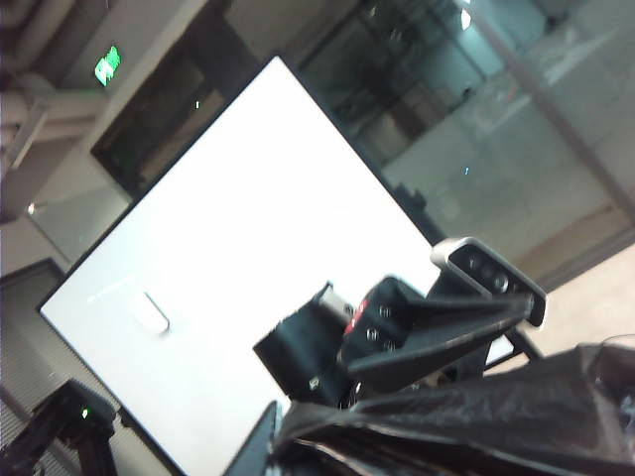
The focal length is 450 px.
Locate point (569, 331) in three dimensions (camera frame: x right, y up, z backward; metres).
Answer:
(1.205, -0.467, -2.225)

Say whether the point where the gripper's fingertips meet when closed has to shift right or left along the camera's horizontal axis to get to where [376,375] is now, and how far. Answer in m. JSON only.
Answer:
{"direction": "right", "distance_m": 0.034}

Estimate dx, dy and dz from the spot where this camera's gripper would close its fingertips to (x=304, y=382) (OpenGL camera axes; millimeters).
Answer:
(-3, -56, -193)

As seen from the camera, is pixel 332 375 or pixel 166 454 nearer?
pixel 332 375

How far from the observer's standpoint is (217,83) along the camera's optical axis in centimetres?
293.6

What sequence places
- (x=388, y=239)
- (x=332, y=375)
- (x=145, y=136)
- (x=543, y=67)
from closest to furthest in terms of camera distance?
(x=332, y=375)
(x=388, y=239)
(x=543, y=67)
(x=145, y=136)

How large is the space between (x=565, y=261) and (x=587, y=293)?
350 mm

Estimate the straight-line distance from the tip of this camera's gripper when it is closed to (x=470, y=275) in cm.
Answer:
20.3

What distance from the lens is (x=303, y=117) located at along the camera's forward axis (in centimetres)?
102.3

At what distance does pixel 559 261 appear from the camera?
272.1 cm

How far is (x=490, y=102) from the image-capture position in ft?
8.727

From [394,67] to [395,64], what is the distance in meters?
0.018

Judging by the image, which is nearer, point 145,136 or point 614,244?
point 614,244

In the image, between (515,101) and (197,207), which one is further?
(515,101)

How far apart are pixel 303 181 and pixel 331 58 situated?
213.5 centimetres

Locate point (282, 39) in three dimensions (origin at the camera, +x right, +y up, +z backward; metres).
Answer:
(-0.268, 1.291, -2.963)

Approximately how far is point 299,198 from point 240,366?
20.14 inches

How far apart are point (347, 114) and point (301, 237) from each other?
2063mm

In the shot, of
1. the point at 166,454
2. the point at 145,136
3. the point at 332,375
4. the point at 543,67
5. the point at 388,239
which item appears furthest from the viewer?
the point at 145,136

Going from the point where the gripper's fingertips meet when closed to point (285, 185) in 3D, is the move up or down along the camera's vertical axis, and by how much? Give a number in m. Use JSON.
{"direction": "up", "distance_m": 0.158}

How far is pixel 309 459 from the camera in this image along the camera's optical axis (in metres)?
0.080

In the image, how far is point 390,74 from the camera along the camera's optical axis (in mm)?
2839

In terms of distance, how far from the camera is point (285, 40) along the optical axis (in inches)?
116.54

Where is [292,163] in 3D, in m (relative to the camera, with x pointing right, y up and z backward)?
(-0.073, 0.172, -1.057)

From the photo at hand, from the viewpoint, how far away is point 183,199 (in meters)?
1.189

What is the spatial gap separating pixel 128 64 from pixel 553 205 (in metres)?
2.733

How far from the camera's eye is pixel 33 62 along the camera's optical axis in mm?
2638
